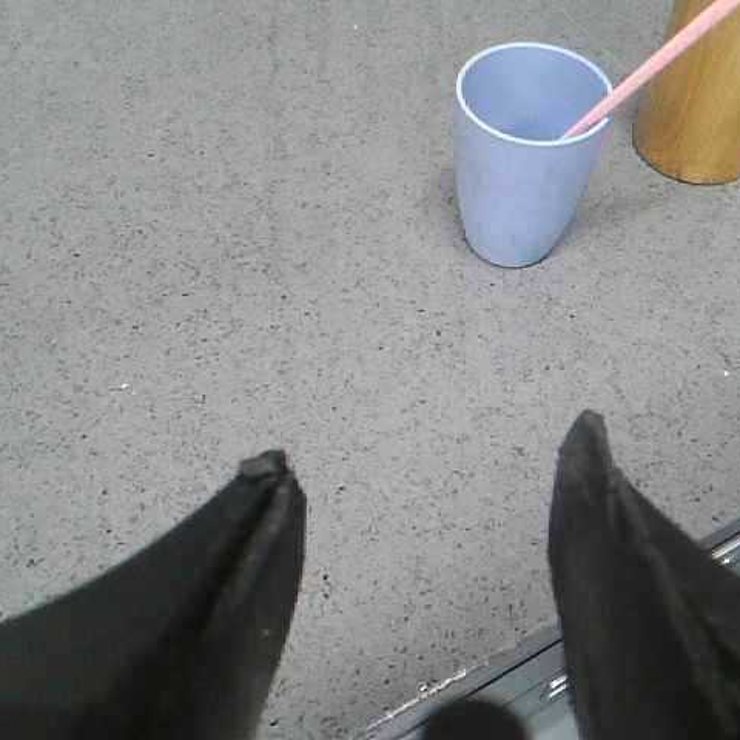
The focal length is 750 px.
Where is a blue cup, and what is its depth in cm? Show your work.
Location: (524, 93)
Edge pixels: (534, 43), (534, 262)
Size in pixels = 262 - 43 = 219 px
Actual size ≈ 11.7 cm
Depth = focal length · actual size / size in pixels = 750 · 11.7 / 219 = 40.1 cm
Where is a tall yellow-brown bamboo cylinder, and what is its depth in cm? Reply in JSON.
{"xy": [709, 108], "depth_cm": 44.9}
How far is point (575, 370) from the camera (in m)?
0.406
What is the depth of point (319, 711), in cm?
30.6
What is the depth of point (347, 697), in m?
0.310
